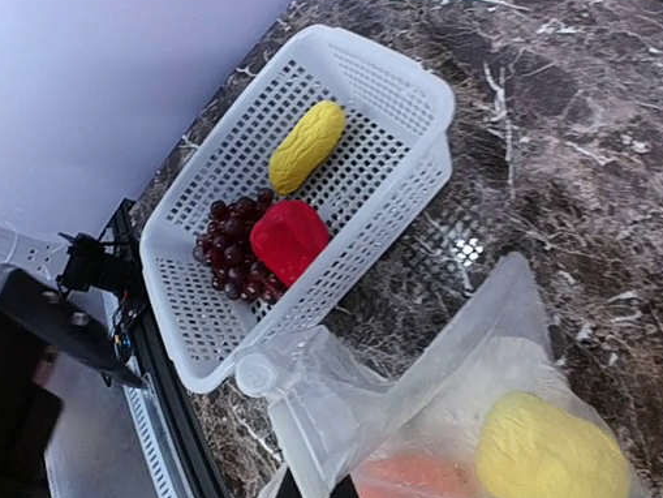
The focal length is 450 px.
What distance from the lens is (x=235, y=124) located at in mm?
500

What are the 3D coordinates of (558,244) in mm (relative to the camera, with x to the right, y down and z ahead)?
(184, -3, 331)

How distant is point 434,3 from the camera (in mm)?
509

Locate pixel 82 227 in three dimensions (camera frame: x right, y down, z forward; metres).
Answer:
(-0.515, -0.043, 0.826)

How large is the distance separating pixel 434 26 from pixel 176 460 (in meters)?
0.633

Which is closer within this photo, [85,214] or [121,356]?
[121,356]

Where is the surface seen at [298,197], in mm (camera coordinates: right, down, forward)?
(-38, -61, 523)

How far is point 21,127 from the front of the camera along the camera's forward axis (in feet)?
2.094

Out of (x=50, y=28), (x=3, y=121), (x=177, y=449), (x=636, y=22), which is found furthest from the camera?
(x=3, y=121)

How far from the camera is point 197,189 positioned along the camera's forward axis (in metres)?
0.523

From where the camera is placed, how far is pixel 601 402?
0.271m

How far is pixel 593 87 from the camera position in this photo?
348 millimetres

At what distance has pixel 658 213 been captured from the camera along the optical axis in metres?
0.285

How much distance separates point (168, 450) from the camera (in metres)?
0.516

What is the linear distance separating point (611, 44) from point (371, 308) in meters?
0.354

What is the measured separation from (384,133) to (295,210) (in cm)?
13.5

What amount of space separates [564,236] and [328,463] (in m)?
0.317

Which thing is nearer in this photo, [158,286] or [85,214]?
[158,286]

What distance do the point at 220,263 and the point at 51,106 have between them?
476 millimetres

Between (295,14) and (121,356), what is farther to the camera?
(295,14)

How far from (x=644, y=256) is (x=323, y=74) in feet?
1.285

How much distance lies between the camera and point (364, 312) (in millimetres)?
422

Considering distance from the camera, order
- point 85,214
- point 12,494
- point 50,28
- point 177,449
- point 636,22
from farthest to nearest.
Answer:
point 85,214, point 50,28, point 177,449, point 636,22, point 12,494
